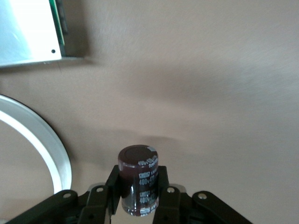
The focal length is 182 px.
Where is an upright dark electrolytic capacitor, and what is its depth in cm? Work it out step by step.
Position in the image: (138, 164)
Edge pixels: (121, 180), (157, 180)
Apparent size = 157 - 121 = 36 px
Real size ≈ 2.6 cm
Distance = focal length × real size / apparent size = 182 × 2.6 / 36 = 13.1 cm
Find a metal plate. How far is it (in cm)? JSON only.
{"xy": [26, 30], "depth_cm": 11.7}
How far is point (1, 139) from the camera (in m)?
0.184
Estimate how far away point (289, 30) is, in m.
0.148
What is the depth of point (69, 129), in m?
0.178
